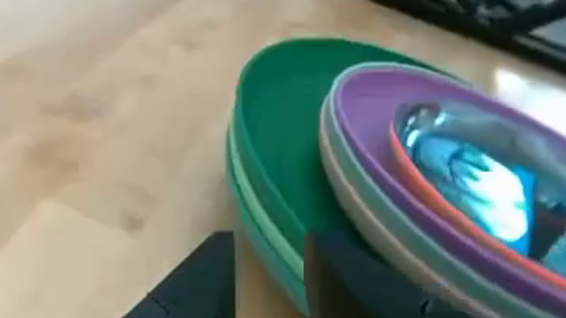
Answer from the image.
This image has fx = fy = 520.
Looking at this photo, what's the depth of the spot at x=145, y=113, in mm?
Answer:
Around 319 mm.
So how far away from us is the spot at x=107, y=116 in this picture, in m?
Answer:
Somewhere near 0.304 m.
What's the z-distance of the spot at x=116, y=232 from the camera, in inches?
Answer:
9.5 in.
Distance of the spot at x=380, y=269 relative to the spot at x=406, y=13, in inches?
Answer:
Around 25.7 in, point to point.
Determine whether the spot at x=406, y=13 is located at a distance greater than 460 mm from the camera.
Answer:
Yes.
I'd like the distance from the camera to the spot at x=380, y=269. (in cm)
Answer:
I'd estimate 8.7 cm.
